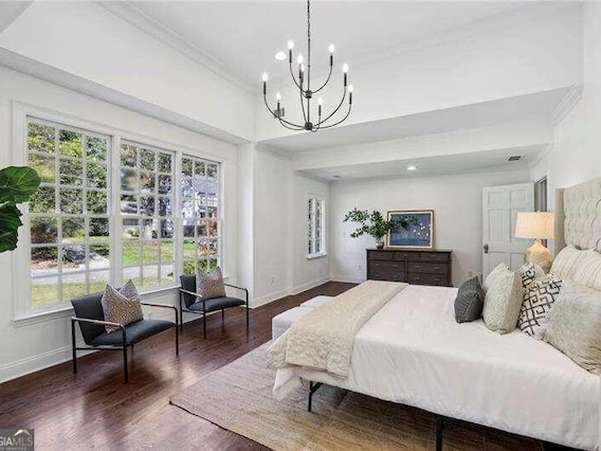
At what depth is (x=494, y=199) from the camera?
16.6ft

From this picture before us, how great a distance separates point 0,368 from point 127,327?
96 cm

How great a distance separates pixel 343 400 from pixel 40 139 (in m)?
3.45

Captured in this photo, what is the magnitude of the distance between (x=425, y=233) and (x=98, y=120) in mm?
5509

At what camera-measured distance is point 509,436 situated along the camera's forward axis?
5.98 feet

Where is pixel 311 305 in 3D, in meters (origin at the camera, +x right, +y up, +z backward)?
(0.12, -0.82, -3.10)

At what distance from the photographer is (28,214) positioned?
2.70 meters

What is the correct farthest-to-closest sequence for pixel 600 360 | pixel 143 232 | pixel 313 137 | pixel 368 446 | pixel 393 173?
1. pixel 393 173
2. pixel 313 137
3. pixel 143 232
4. pixel 368 446
5. pixel 600 360

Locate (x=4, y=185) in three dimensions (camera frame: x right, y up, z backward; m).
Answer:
(-1.49, 0.20, -1.56)

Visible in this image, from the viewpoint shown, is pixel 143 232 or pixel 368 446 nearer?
pixel 368 446

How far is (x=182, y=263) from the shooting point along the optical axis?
4.07 metres

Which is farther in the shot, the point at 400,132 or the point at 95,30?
the point at 400,132

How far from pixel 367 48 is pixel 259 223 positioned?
2.86m

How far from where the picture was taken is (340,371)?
6.05ft

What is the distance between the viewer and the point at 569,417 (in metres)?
1.38

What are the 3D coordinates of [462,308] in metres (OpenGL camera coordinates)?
(1.16, -0.59, -2.12)

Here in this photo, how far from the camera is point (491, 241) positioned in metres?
5.06

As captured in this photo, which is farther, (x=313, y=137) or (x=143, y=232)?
(x=313, y=137)

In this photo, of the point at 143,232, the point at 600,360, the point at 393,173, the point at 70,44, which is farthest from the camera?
the point at 393,173

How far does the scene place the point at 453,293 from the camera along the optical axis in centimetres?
294

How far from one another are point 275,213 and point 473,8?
3705mm

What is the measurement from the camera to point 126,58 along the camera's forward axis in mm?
3043

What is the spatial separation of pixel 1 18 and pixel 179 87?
5.71 feet
